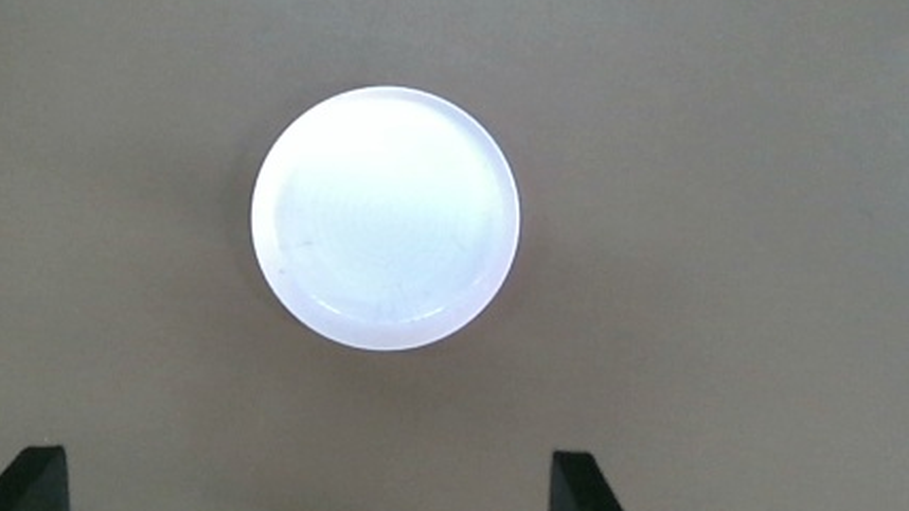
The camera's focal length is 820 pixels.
Should the TCP slide left or right to align with the white plate at column 382, row 217?
right

Along the tool's pointing axis, how far past the tip is the white plate at column 382, row 217?
41.2 cm

